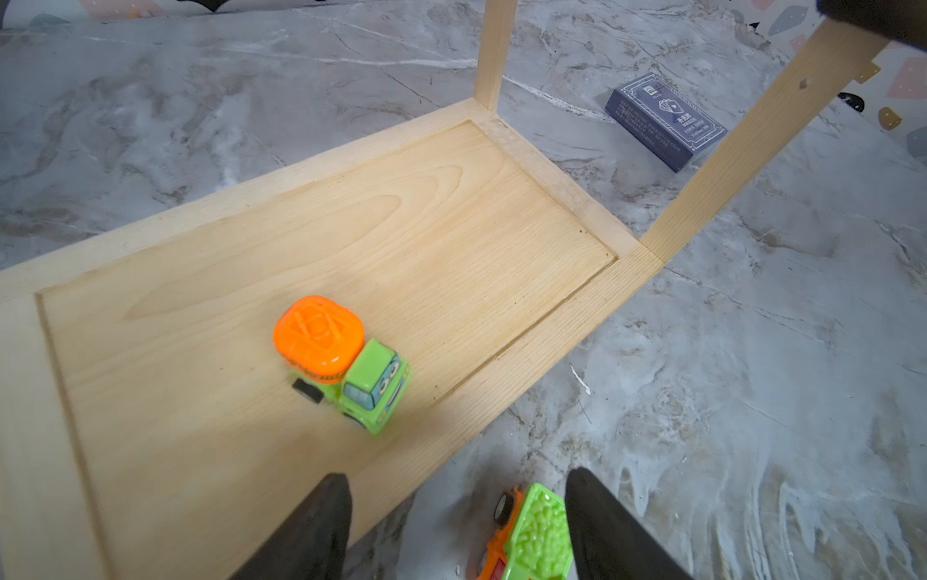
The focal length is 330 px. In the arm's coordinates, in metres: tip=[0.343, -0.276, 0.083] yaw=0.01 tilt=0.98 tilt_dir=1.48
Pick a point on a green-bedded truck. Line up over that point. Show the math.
Green-bedded truck: at (540, 531)
Going straight down, the gripper lands at: (435, 489)
Error right in the image ≈ 0.040 m
Error up in the image ≈ -0.014 m
Image right, in the arm's axes = (cos(yaw), sin(yaw)) = (cos(0.01), sin(0.01)) = (1.000, 0.010)
Image up, in the arm's axes = (-sin(yaw), cos(yaw)) = (-0.010, 1.000)
Move = error right × image right + error up × image up = 0.040 × (1.000, 0.010) + (-0.014) × (-0.010, 1.000) = (0.040, -0.014) m
New position = tip + move = (0.343, -0.276) + (0.040, -0.014) = (0.383, -0.290) m
Length of the move = √(0.040² + (-0.014)²) = 0.042 m
Lined up already (within 0.02 m)? 0.042 ≥ 0.02, so no
